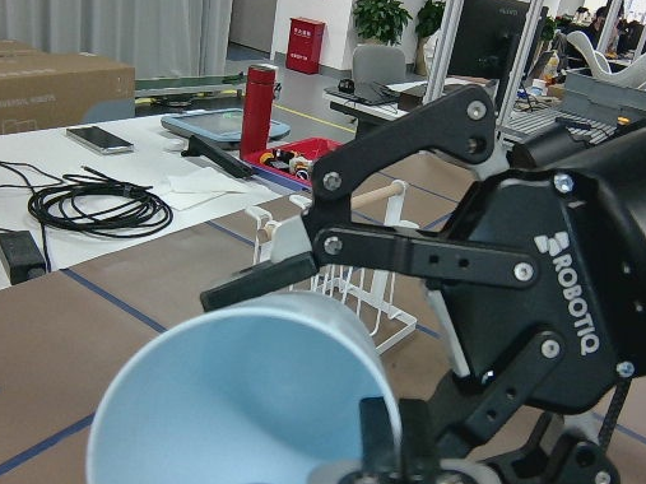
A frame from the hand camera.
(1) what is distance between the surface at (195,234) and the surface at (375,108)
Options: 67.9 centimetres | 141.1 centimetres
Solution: 141.1 centimetres
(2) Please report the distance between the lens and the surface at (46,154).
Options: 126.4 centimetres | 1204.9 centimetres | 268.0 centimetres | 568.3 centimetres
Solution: 126.4 centimetres
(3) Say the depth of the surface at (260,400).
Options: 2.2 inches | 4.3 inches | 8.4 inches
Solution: 8.4 inches
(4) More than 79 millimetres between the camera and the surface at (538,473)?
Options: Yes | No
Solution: Yes
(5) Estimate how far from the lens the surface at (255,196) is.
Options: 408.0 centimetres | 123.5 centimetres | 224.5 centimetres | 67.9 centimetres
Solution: 123.5 centimetres
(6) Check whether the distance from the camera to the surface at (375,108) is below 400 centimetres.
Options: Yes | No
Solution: Yes
